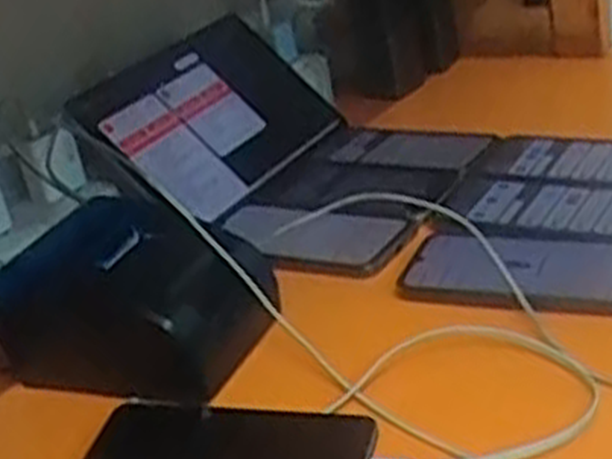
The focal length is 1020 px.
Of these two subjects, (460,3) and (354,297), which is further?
(460,3)

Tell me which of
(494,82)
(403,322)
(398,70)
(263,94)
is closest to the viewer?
(403,322)

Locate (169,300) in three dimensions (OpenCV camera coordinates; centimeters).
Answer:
(-8.4, 4.4, 62.9)

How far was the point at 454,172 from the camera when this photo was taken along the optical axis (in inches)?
31.68

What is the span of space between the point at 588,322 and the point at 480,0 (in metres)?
0.516

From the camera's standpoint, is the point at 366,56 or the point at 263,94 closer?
the point at 263,94

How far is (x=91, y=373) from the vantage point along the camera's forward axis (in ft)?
2.126

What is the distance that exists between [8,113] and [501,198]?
37.6 cm

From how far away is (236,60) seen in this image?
3.130ft

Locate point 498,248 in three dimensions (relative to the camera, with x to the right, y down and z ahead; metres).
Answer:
(0.128, 0.013, 0.679)

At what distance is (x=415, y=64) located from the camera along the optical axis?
1051 millimetres

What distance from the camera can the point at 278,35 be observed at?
1.083 metres

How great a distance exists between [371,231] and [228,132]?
7.79 inches

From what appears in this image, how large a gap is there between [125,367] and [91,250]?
0.260 feet

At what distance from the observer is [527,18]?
0.996 metres

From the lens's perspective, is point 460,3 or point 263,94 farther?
point 460,3

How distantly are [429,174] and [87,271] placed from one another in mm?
303

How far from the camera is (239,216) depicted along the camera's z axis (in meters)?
0.843

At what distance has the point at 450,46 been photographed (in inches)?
43.28

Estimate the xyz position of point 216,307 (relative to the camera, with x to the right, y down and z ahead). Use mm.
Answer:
(-56, 49, 638)

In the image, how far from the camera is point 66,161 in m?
0.834

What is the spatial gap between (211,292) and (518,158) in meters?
0.321

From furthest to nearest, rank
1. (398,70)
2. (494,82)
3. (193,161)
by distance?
(494,82), (398,70), (193,161)
